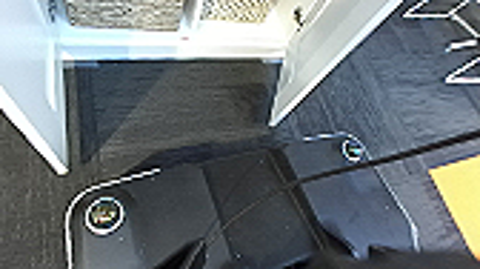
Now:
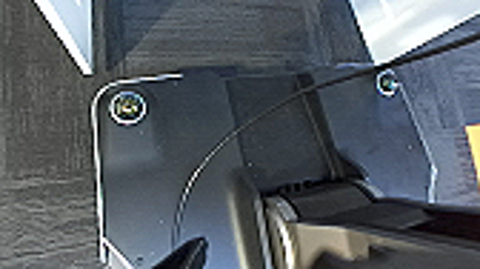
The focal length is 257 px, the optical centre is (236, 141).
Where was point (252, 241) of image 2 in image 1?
out of view
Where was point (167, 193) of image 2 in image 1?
out of view
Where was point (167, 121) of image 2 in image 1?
[147, 222]
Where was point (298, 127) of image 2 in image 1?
[279, 204]
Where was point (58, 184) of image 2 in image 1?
out of view
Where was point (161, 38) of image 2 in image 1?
[134, 126]
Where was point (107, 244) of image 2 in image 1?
out of view
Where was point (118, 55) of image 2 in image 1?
[92, 148]
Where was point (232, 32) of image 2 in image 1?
[203, 112]
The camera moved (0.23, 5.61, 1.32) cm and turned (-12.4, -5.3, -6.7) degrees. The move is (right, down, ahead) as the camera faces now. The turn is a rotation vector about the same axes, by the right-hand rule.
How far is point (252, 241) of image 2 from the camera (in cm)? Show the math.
In image 1: out of view, so can't triangulate
Estimated depth ≈ 39.5 cm
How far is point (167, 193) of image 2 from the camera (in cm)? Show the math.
In image 1: out of view, so can't triangulate
Estimated depth ≈ 40.0 cm
